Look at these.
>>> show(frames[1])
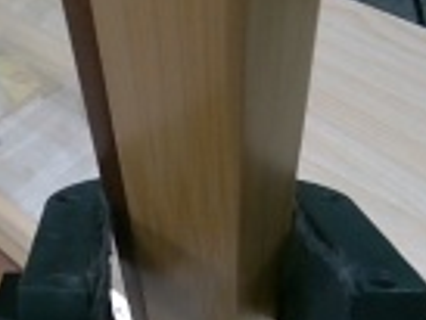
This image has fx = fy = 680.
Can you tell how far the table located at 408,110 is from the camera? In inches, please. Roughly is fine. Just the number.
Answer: 14
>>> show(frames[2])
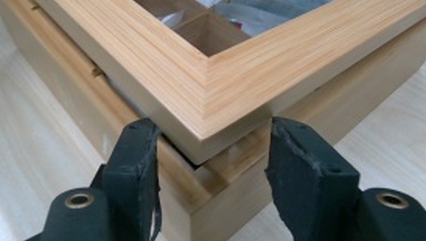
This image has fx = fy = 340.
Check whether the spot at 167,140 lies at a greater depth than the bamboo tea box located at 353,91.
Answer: no
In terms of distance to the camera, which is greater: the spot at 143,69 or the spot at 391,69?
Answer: spot at 391,69
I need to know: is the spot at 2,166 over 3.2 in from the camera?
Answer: yes
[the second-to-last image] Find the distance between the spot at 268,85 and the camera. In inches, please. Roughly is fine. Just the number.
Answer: 3
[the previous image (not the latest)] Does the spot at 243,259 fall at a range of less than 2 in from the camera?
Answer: no
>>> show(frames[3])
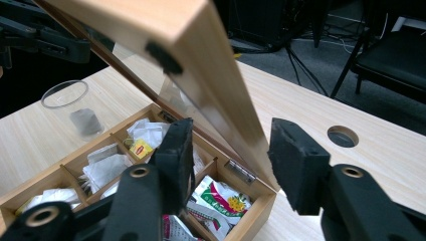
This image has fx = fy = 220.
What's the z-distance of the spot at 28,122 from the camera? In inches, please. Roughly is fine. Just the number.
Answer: 18
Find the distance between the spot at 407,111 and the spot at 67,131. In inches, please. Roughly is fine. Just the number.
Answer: 65
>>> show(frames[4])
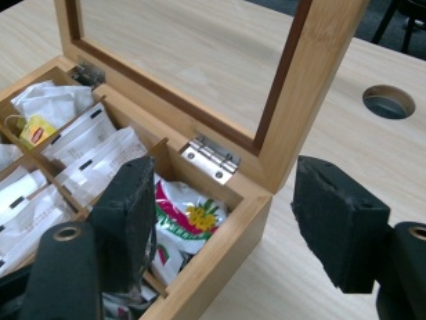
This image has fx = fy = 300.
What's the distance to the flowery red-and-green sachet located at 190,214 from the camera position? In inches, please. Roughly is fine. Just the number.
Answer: 7
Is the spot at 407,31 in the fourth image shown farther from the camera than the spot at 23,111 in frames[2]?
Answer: yes
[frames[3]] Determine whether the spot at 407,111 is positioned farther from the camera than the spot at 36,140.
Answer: yes
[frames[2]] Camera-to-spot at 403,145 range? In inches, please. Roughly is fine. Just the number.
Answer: 9
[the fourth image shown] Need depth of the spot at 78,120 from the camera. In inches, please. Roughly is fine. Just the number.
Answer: 9
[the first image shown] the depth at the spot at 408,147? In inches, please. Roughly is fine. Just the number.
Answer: 13
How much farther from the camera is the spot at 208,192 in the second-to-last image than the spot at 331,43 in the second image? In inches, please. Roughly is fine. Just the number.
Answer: 5
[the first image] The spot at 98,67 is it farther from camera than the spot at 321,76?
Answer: no
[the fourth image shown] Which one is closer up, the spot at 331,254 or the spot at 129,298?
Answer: spot at 331,254
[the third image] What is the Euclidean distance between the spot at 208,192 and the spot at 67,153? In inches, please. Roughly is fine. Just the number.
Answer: 11
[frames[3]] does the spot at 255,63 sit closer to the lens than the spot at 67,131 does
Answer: no
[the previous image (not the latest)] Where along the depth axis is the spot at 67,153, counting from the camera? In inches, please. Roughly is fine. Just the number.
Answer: 15
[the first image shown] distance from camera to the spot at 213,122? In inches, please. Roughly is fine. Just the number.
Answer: 3
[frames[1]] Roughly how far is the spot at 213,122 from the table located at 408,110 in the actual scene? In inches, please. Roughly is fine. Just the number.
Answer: 12
